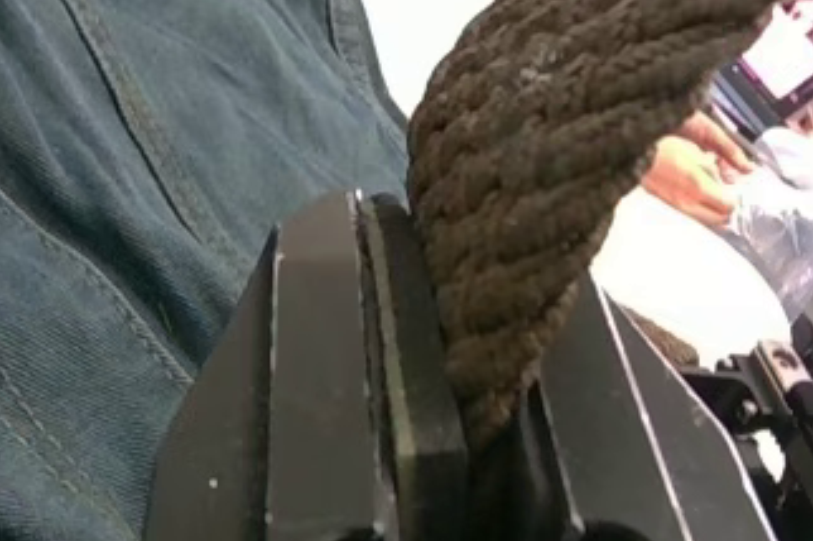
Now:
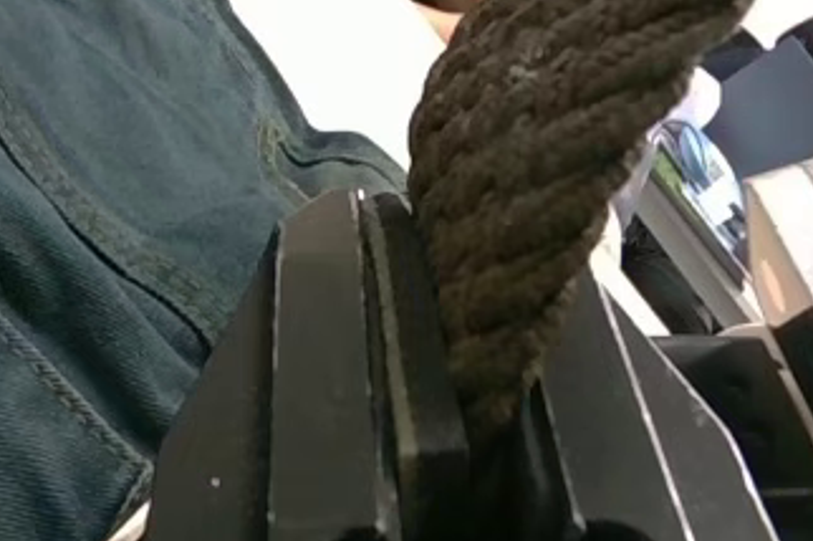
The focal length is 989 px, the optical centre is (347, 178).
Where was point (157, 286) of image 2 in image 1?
hidden
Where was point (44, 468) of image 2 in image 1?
hidden
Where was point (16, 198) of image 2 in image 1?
[185, 251]
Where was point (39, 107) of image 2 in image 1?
[208, 173]
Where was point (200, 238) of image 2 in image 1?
hidden
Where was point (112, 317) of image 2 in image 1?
hidden
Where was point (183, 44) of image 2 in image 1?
[342, 121]
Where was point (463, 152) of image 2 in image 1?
on the gripper
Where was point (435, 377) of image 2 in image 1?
on the gripper
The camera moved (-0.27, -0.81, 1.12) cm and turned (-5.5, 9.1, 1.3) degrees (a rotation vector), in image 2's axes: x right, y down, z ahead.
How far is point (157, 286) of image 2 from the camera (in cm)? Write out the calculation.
Match in image 1: hidden, so can't triangulate
Depth by eye ≈ 24.7 cm
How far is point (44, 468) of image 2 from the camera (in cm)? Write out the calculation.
Match in image 1: hidden, so can't triangulate
Depth by eye ≈ 18.6 cm
